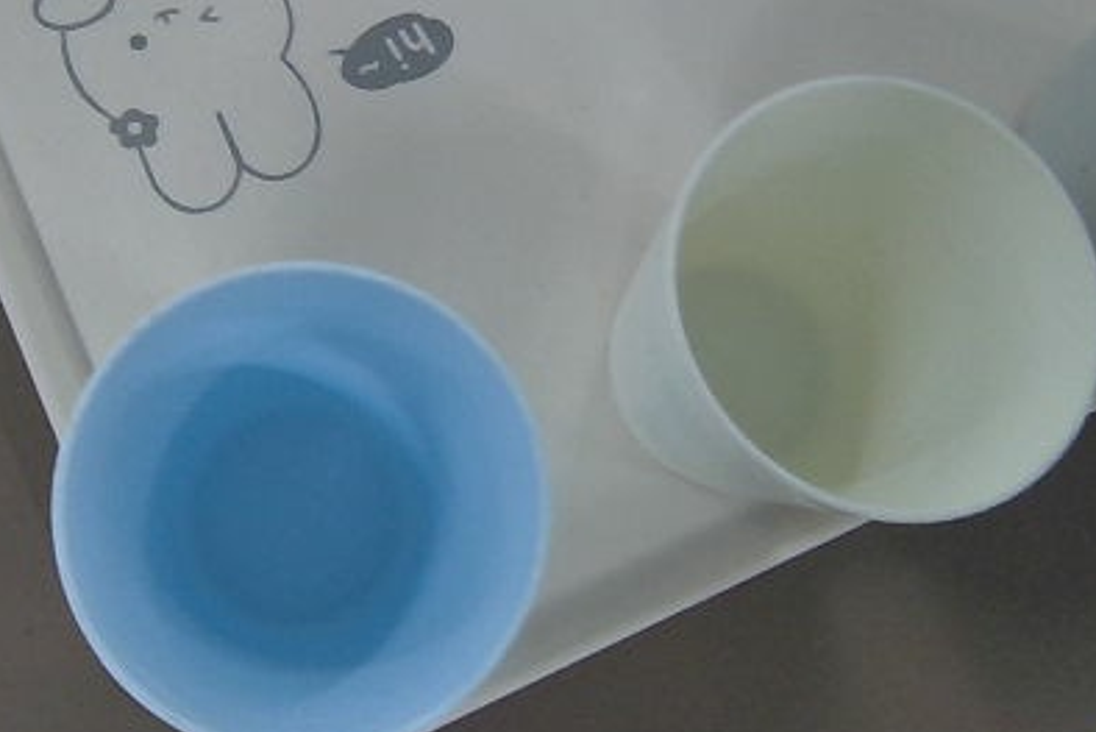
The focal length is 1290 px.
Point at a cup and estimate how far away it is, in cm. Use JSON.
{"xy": [301, 485], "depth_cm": 28.0}
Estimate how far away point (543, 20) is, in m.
0.310
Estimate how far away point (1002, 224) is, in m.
0.238
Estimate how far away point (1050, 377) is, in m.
0.229
